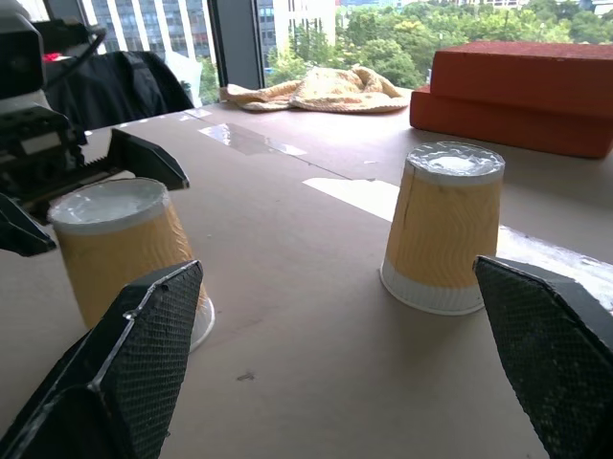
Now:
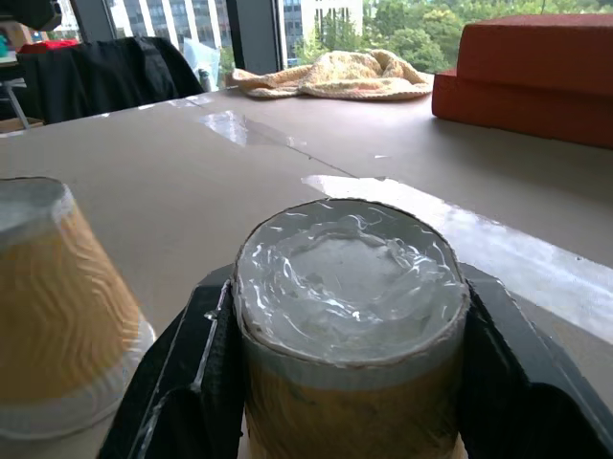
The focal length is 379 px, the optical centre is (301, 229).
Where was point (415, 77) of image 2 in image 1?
[393, 92]
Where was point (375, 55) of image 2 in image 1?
[357, 72]
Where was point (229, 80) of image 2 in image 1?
[224, 95]
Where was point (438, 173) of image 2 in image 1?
hidden
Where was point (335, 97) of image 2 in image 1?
[323, 110]
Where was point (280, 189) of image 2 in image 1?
[288, 191]
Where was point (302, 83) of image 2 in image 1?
[292, 97]
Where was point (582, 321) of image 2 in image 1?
hidden
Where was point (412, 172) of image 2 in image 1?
[396, 175]
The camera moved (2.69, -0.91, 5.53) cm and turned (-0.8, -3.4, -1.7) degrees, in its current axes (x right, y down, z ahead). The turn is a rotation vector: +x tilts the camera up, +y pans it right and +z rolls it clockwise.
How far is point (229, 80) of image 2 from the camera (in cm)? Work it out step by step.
Same point in image 1: (224, 95)
Lens distortion: small
Corrected for the turn = (224, 95) rotated by (0.8, 3.4, 1.7) degrees = (251, 88)
Shift in x = 251 - 229 = 22 px
Pixels from centre = 251 - 301 = -50 px
Depth = (focal length · move right - pixels from centre · move ahead) / shift = (379 · 2.69 - (-50) · 5.53) / 22 = (1019.51 - (-276.5)) / 22 = 1296.01 / 22 = 58.9 cm
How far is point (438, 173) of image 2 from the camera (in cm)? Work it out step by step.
Same point in image 1: hidden, so can't triangulate
Depth by eye ≈ 30.5 cm
